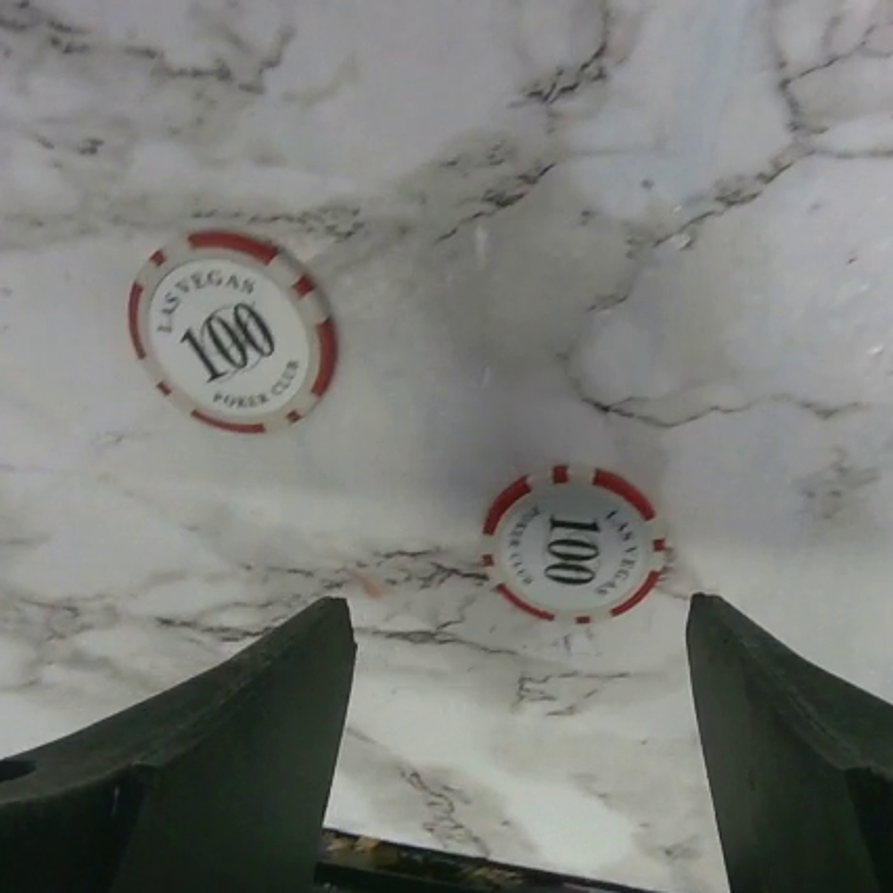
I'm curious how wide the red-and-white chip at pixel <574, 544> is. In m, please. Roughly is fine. 0.04
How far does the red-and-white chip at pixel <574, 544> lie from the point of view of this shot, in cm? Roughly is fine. 18
